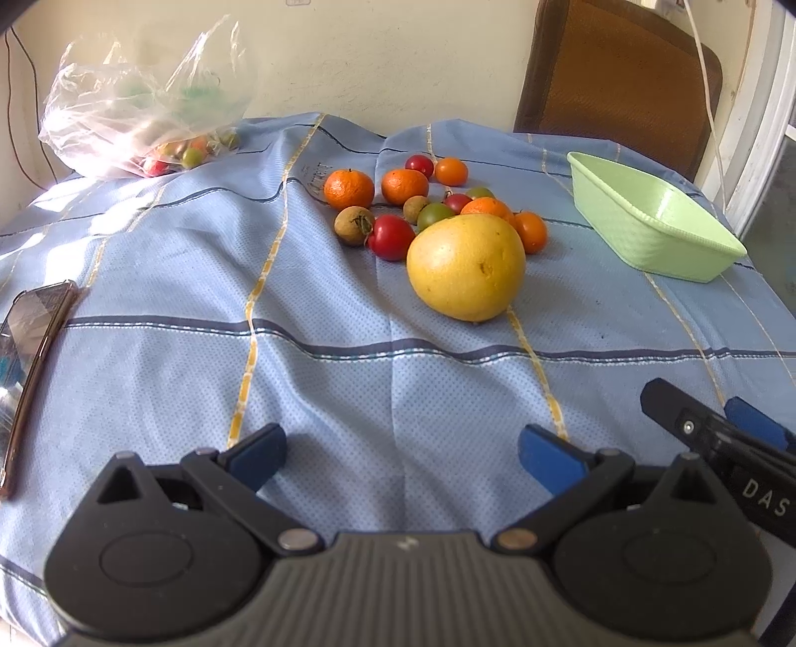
> In the wrist camera image, does the pale green tray at (645, 219) need to be moved right or left to be at the blue cloth at (402, 407)?
left
> Within the camera frame, is the yellow fruit at (465, 266) situated up or down from the blue cloth at (402, 407)?
up
> In the wrist camera image, does the pale green tray at (645, 219) need to be moved right or left to be at the yellow fruit at (465, 266)?
left
> Does the yellow fruit at (465, 266) have a width above 0.9 inches? True or false?
true
> Moving the small brown fruit at (354, 221) toward the pale green tray at (645, 219): is that a move to the left or to the right in this view?
right
